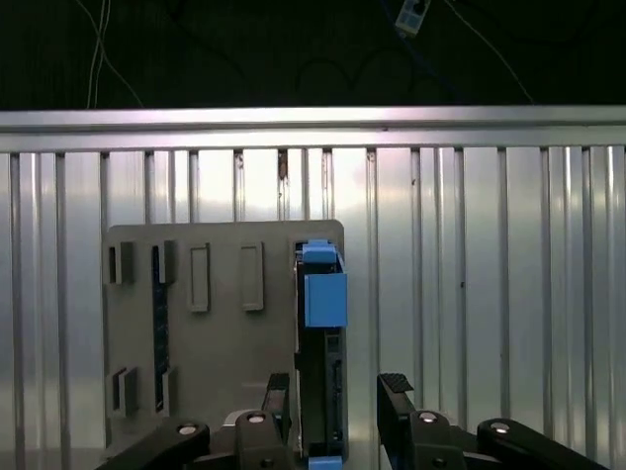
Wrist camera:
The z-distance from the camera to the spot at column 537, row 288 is 0.359 m.
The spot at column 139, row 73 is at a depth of 1.184 m.
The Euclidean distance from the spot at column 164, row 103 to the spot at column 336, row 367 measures 1.187 m.
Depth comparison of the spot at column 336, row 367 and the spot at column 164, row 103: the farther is the spot at column 164, row 103.
